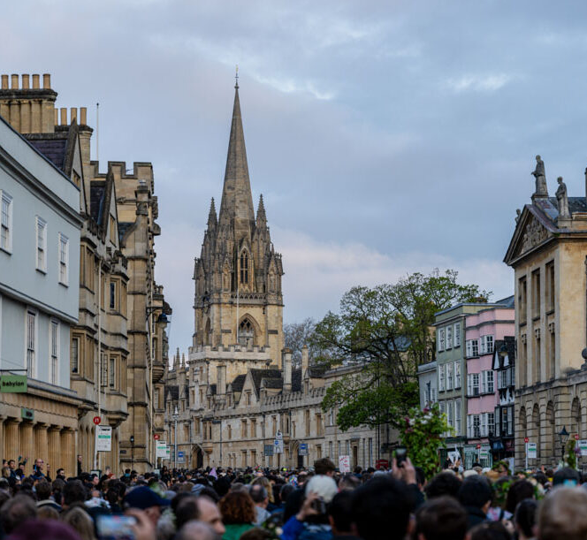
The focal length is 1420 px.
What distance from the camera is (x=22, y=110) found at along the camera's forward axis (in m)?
45.3

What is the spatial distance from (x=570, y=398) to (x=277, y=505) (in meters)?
55.1

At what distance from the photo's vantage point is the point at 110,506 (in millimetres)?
15265

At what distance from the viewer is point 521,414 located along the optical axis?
261 ft

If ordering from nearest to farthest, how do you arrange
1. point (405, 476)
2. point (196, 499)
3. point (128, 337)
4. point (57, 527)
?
point (57, 527) < point (196, 499) < point (405, 476) < point (128, 337)

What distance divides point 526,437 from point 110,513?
218 ft

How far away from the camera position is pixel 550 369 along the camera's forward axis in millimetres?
74438

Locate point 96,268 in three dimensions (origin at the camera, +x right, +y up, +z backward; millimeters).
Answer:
(-6274, 56, -45198)

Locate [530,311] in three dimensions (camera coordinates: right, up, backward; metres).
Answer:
(13.31, -2.33, -79.28)

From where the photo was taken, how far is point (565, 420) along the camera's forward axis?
69.4m

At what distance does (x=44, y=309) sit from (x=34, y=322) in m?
0.54

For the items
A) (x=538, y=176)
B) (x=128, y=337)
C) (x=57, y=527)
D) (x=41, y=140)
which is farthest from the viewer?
(x=538, y=176)

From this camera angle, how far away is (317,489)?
10.4 meters

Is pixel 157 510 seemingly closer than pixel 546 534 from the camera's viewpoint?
No

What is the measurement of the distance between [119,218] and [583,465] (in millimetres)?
23365

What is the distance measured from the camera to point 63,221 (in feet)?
126

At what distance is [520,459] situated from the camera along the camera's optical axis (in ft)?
256

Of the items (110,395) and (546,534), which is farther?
(110,395)

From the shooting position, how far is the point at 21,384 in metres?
29.6

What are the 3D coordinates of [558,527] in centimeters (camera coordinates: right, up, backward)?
(118, -115, -629)

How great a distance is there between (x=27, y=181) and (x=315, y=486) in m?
24.9

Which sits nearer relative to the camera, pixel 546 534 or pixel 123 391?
pixel 546 534

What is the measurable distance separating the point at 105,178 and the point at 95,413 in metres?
10.3
